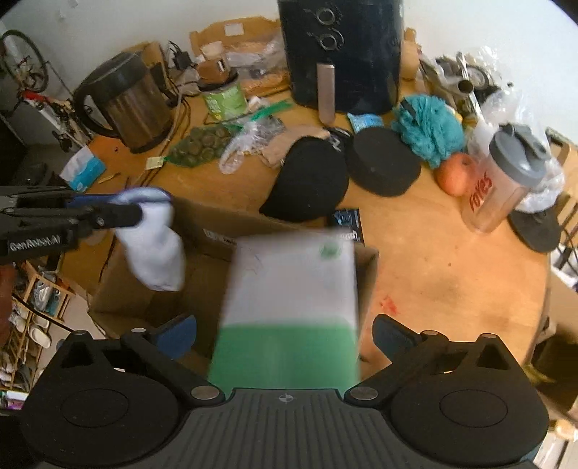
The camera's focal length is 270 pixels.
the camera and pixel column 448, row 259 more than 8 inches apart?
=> yes
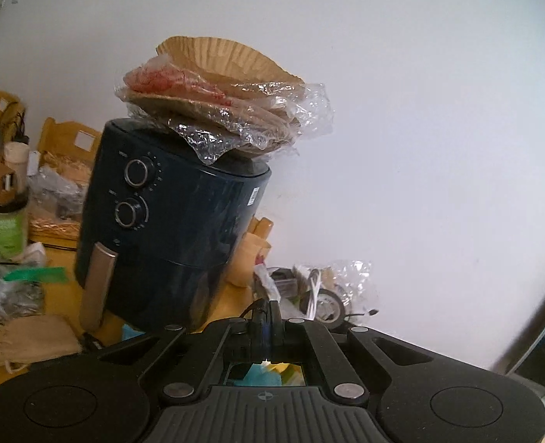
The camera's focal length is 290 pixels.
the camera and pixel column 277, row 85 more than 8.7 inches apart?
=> yes
